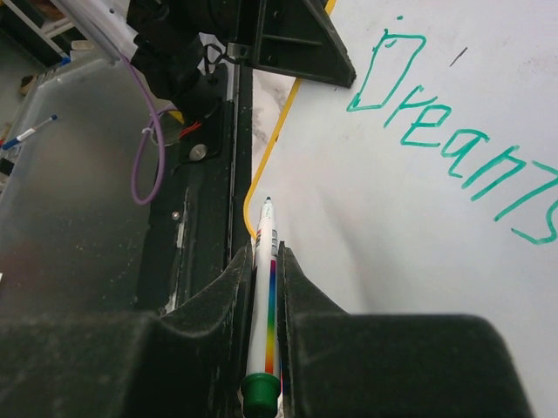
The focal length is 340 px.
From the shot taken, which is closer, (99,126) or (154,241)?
(154,241)

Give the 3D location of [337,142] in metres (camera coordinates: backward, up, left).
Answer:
(-0.236, 0.047, -0.039)

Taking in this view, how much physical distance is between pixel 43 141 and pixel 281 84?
52.9 cm

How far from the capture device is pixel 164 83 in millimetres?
443

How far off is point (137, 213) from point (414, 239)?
415 millimetres

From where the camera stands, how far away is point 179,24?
340 mm

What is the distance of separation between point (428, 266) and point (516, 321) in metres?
0.047

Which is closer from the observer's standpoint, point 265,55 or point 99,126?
point 265,55

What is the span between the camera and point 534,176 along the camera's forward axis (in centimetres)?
15.0

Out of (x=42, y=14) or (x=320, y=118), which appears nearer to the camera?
(x=320, y=118)

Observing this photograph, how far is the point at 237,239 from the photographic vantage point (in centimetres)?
42.4

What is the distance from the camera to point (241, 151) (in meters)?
0.484

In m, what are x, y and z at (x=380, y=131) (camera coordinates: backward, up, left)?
(-0.207, 0.048, -0.060)

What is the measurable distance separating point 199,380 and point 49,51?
3004mm

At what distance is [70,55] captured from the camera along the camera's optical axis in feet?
6.990

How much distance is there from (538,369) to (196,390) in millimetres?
175

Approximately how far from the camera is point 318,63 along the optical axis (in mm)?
237

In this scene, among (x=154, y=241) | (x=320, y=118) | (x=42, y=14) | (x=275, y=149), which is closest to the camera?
(x=320, y=118)

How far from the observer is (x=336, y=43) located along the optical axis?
0.737ft

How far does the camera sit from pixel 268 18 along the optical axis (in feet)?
0.816

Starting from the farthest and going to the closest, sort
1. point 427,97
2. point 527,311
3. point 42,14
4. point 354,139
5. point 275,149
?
point 42,14
point 275,149
point 354,139
point 427,97
point 527,311

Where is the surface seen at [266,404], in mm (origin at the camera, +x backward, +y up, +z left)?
(-78, -45, 3)

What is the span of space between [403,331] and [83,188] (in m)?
0.644
